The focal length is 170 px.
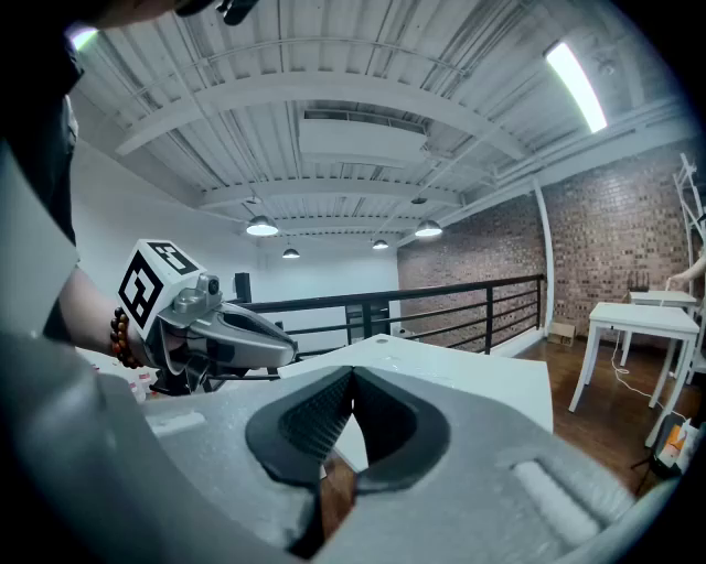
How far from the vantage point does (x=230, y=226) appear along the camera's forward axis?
349.2 centimetres

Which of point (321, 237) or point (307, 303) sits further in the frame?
point (321, 237)

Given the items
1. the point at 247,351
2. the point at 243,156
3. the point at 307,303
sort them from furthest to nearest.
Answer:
the point at 243,156 → the point at 307,303 → the point at 247,351

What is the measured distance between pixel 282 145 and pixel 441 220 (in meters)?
3.864

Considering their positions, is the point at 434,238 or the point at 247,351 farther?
the point at 434,238

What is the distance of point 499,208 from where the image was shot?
7.965ft

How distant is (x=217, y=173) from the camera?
6.380ft

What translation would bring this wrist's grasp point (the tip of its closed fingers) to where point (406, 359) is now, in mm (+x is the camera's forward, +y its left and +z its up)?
(515, -216, -261)

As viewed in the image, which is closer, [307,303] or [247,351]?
[247,351]

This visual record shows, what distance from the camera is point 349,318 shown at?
20.631 feet

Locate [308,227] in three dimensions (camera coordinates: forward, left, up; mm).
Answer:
(4356, 1269, 1501)

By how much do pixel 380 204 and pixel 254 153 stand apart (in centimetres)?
293.9

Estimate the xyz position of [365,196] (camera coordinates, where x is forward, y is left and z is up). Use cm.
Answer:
(292.3, -20.7, 160.9)

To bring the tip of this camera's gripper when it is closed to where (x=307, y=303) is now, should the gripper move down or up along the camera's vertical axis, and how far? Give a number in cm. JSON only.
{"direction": "down", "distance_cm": 9.6}

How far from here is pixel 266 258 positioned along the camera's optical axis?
524.1cm

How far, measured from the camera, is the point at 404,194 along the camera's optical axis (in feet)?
9.631

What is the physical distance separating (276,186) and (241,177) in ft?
2.069

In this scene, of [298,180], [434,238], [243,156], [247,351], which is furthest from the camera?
[434,238]

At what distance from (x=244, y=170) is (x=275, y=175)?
1.720 ft

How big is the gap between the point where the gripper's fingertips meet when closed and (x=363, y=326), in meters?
1.163

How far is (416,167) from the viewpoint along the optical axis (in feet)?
8.012

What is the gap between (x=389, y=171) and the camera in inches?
101.31

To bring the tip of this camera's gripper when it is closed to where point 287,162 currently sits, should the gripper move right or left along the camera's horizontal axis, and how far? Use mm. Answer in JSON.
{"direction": "left", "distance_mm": 1032}

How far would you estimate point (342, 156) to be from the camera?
174.6cm

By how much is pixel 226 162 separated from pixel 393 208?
3.761 metres

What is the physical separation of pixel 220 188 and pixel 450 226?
502.2cm

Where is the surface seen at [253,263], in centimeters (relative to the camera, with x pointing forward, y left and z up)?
(487.3, 326.9, 59.0)
